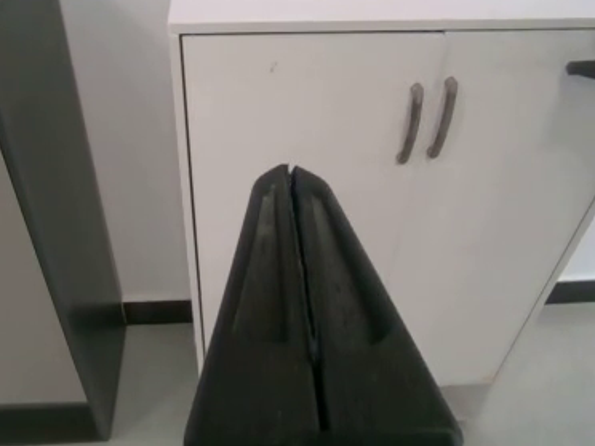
From the lens, the cabinet at (x=296, y=88) is about 0.489 m away.
The estimated depth of the spot at (x=138, y=149) from the camera is 0.825 m.
The distance between the camera and the spot at (x=221, y=16) comes out to 0.445 m.
